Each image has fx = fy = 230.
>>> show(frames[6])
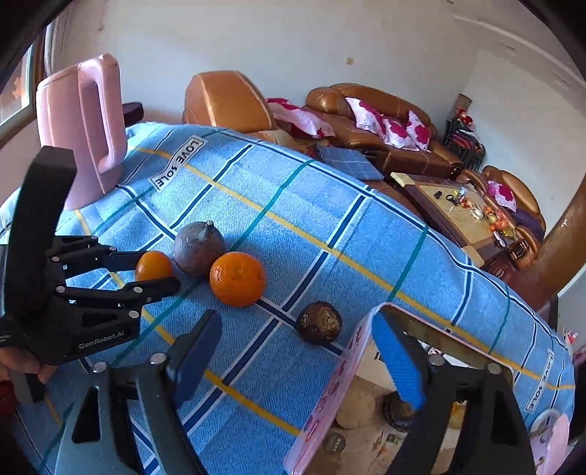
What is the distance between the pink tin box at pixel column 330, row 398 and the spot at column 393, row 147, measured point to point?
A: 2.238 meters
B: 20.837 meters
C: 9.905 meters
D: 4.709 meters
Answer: A
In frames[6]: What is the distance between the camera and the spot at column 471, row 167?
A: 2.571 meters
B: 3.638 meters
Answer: A
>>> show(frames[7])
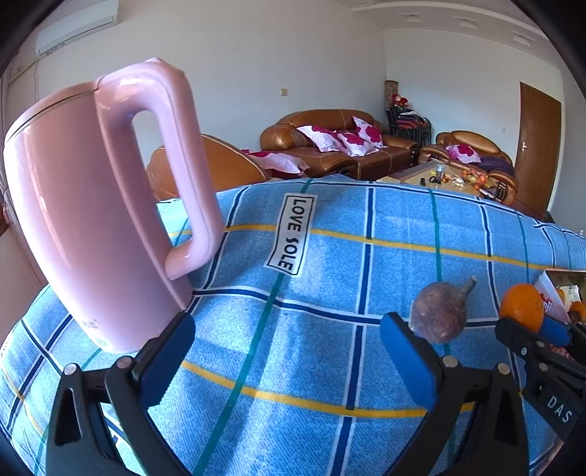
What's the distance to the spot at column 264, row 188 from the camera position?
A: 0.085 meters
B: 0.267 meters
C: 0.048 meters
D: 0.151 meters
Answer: B
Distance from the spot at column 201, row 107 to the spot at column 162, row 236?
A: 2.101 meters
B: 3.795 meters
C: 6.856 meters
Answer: A
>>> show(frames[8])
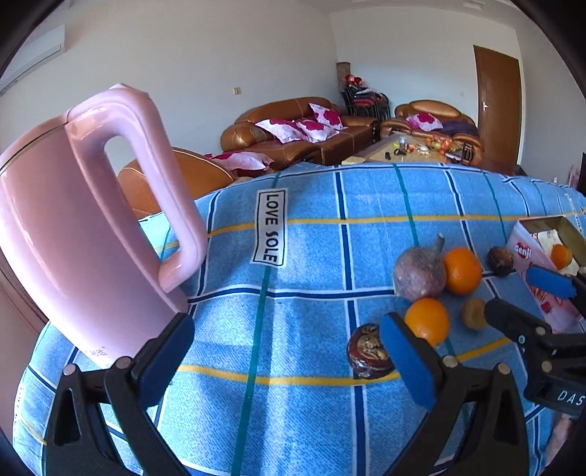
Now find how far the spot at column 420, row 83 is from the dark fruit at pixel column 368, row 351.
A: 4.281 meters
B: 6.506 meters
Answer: A
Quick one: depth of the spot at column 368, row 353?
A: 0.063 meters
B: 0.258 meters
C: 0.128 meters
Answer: C
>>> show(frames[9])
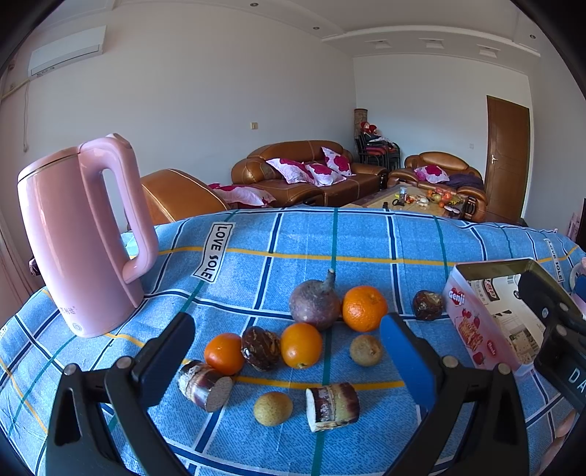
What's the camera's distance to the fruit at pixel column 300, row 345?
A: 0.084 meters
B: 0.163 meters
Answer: B
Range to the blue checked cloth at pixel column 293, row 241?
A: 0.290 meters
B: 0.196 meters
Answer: A
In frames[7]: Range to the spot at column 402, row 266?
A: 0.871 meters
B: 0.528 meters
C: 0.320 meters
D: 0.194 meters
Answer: D
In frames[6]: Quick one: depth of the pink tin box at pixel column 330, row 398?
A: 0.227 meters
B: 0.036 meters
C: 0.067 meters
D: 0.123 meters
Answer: D
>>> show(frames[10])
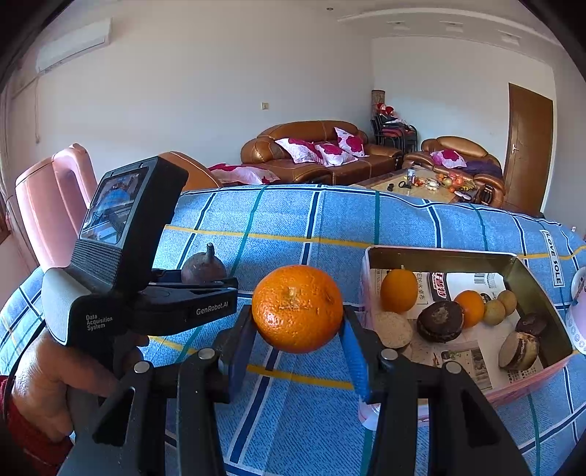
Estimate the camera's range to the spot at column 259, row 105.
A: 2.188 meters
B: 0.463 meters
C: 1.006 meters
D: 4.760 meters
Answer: A
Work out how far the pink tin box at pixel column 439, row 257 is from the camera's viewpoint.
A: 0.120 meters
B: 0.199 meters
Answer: B
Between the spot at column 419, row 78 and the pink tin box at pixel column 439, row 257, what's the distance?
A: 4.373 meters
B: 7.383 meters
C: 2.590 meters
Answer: A
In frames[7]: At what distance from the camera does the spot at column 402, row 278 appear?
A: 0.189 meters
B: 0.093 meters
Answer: A
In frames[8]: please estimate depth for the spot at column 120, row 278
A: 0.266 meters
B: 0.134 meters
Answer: B
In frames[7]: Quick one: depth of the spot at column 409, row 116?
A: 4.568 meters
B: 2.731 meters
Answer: B
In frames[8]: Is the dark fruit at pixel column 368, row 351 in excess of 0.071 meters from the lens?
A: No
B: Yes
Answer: B
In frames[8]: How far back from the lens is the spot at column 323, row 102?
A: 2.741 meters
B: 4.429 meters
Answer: A
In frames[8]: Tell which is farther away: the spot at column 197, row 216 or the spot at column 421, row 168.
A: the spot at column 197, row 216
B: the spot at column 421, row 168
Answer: B
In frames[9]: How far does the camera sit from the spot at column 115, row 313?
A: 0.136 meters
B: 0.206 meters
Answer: B
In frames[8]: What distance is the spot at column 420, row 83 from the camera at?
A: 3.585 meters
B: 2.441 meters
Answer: B
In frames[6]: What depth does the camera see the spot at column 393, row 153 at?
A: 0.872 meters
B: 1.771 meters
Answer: B
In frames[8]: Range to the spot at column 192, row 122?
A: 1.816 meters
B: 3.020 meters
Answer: A
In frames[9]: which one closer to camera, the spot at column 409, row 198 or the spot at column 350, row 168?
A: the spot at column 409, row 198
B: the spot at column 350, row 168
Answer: A
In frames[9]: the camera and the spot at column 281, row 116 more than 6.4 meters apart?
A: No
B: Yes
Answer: A
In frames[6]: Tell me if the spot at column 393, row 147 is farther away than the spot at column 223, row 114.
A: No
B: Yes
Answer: B
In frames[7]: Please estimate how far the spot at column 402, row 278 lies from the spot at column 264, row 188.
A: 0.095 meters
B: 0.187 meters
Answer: B
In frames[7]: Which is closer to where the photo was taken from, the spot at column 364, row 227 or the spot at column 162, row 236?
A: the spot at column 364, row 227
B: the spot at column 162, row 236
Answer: B
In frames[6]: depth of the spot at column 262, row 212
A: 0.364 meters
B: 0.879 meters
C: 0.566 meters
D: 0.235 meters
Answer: D
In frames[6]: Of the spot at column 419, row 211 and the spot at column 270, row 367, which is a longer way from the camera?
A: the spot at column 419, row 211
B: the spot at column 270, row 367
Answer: A
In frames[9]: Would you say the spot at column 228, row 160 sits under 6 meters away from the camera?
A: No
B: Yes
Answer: B
